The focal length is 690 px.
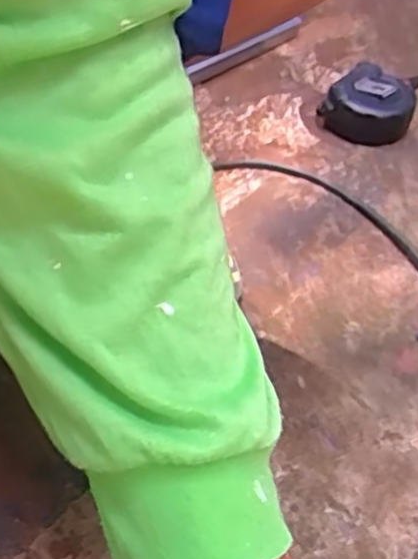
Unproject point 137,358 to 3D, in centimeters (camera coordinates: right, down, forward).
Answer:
(-2.4, 2.7, 22.8)

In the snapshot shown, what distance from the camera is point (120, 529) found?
241 millimetres

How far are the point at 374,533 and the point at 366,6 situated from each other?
2.363 feet

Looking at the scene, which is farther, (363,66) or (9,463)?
(363,66)

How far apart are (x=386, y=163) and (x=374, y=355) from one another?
235mm

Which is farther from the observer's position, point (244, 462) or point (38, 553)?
point (38, 553)

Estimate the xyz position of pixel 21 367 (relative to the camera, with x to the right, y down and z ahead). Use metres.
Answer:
(-0.070, 0.033, 0.250)

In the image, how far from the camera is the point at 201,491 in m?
0.225

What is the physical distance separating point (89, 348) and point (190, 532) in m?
0.070

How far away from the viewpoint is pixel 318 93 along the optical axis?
748mm

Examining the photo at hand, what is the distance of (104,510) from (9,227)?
10.8cm

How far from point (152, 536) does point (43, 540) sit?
0.159 meters

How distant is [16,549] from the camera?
356mm

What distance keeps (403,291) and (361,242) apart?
58mm

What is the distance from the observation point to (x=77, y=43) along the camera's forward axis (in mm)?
219

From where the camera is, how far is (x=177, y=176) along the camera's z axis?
0.782 feet

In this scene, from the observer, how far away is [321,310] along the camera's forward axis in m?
0.509

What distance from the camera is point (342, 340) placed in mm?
489

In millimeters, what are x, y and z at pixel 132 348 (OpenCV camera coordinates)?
(-26, 23, 228)

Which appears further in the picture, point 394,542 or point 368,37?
point 368,37

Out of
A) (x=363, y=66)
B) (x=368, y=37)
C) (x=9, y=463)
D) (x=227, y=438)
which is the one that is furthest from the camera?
(x=368, y=37)

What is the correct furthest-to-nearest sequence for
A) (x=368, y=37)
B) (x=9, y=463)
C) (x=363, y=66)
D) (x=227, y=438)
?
(x=368, y=37) > (x=363, y=66) > (x=9, y=463) > (x=227, y=438)

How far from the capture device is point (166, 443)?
219 mm
